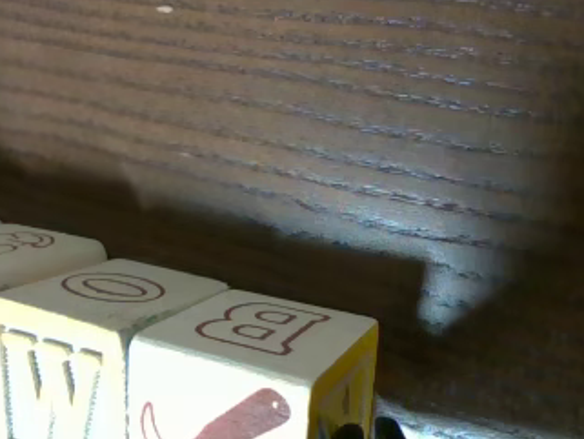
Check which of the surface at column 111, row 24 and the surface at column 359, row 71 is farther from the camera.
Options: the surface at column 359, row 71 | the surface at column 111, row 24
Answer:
the surface at column 111, row 24
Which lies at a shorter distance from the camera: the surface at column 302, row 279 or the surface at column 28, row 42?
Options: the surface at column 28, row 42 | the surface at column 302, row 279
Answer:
the surface at column 302, row 279
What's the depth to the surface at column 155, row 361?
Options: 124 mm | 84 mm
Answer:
84 mm
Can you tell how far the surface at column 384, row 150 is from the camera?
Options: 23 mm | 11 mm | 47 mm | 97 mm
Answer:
97 mm
